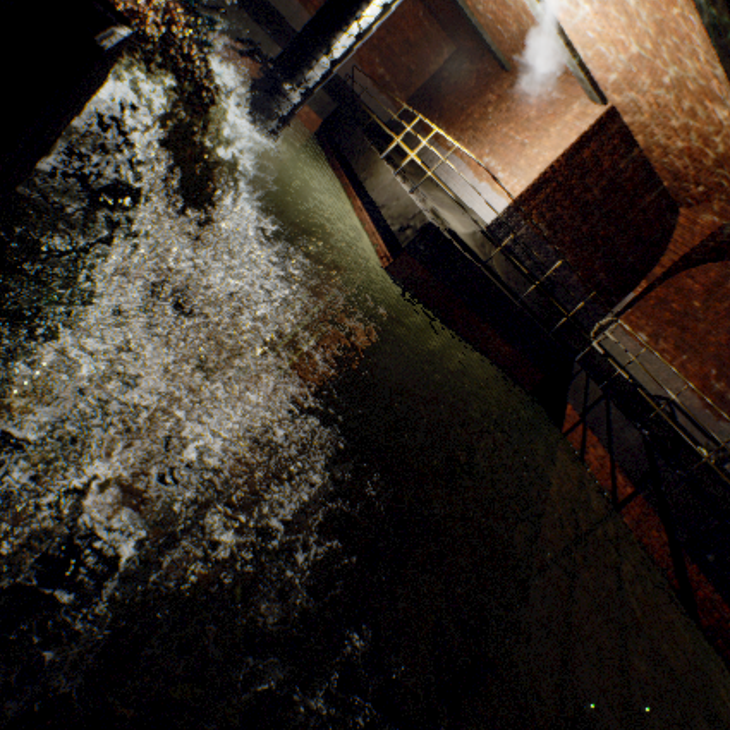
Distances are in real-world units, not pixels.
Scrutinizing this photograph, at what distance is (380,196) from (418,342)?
3.18 meters

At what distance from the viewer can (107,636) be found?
262 inches

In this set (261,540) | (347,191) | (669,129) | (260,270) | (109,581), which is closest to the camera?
(109,581)

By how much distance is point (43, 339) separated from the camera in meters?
8.32

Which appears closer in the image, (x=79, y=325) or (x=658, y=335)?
(x=79, y=325)

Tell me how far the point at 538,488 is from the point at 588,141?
7556 millimetres

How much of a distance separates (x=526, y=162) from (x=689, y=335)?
5.76 m

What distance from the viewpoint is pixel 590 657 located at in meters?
9.13

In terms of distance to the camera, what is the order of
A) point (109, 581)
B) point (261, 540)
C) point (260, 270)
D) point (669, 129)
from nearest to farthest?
point (109, 581)
point (261, 540)
point (669, 129)
point (260, 270)

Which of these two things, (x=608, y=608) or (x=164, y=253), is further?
(x=164, y=253)

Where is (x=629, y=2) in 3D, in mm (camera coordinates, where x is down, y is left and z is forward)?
(-5863, -4260, 7781)

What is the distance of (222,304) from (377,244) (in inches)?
163

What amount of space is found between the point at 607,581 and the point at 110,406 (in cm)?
838

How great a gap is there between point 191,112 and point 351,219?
26.7 ft

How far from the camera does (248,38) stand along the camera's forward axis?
15439mm

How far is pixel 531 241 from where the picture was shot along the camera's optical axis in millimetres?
12478

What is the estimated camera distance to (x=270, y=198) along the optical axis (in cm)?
1698

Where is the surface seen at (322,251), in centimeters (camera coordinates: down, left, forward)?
(-254, 91, 1203)

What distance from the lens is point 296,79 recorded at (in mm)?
9390

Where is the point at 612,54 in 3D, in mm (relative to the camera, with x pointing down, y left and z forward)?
(-5958, -4721, 9380)

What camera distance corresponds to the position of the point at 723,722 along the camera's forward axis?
751cm

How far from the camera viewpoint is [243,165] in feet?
33.0

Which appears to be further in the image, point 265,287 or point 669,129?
point 265,287
